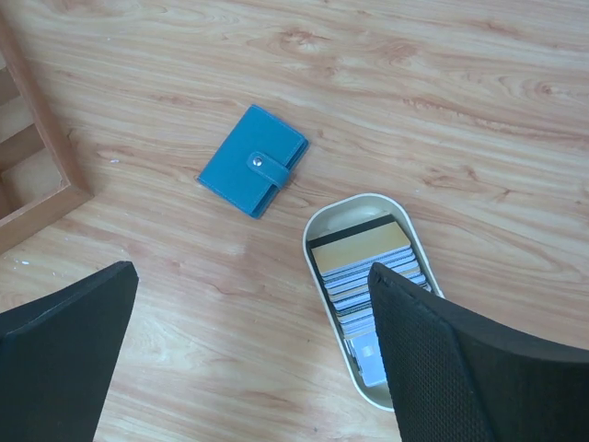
Question: For my lab report, what is the width of the wallet at pixel x=246, y=172?
A: 4 cm
B: 8 cm
C: 2 cm
D: 17 cm
Answer: B

Question: depth of the cream oval tray
A: 38 cm
B: 55 cm
Answer: A

